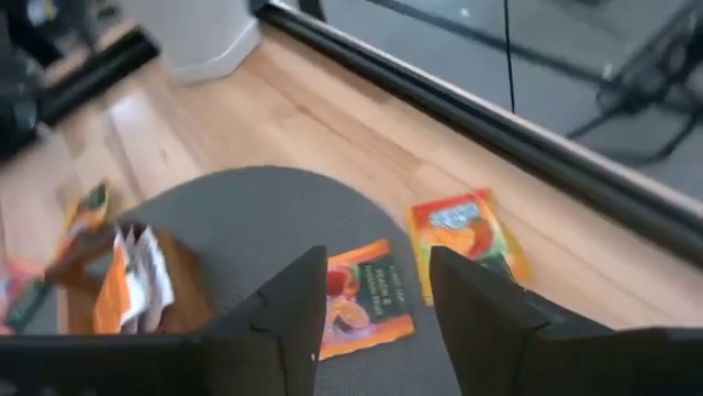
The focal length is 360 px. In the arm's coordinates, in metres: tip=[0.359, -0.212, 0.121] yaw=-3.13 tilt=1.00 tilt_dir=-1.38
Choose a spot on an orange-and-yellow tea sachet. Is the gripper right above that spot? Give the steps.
Orange-and-yellow tea sachet: pixel (455, 223)
Going straight down, the gripper lands at: (424, 352)
Gap right in the image ≈ 0.030 m
Gap up in the image ≈ 0.081 m
Image right, in the arm's axes = (cos(yaw), sin(yaw)) = (cos(-3.13), sin(-3.13)) = (-1.000, -0.012)
Image up, in the arm's axes = (-sin(yaw), cos(yaw)) = (0.012, -1.000)
Move = gap right · image right + gap up · image up = 0.030 · (-1.000, -0.012) + 0.081 · (0.012, -1.000) = (-0.029, -0.081) m
Goal = tip + move = (0.359, -0.212) + (-0.029, -0.081) = (0.330, -0.293) m
Distance to move = √((-0.029)² + (-0.081)²) = 0.086 m
Lined up (within 0.02 m)? 0.086 ≥ 0.02, so no
